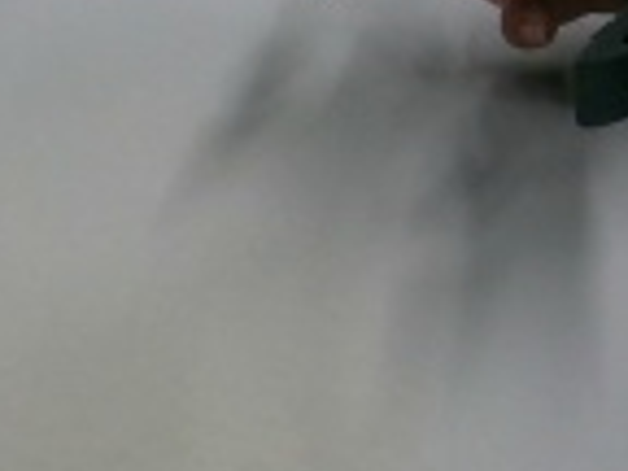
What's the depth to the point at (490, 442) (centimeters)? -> 25.7
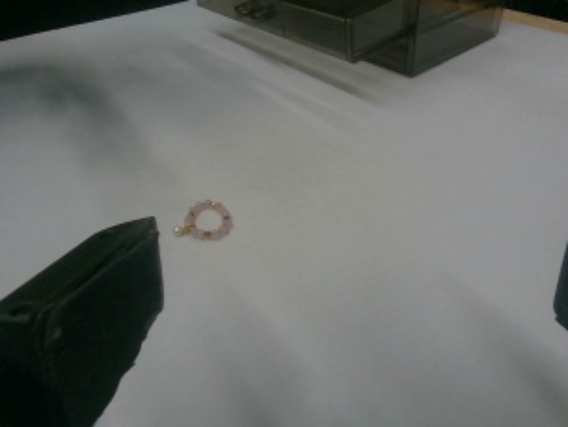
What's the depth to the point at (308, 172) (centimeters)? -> 24.2
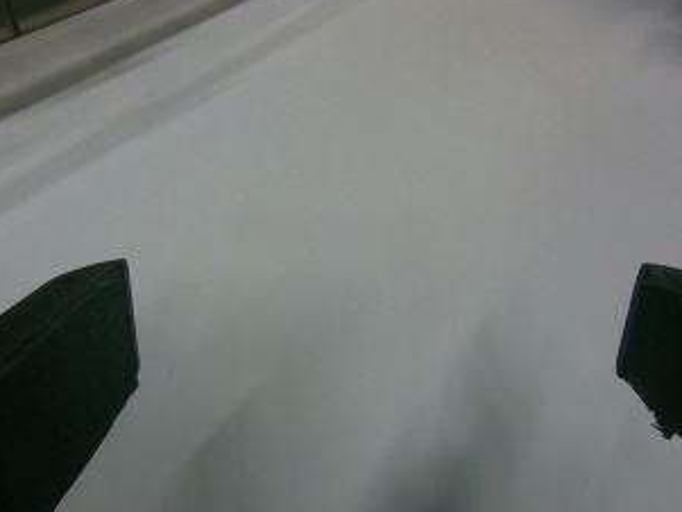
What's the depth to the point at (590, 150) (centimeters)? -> 21.6
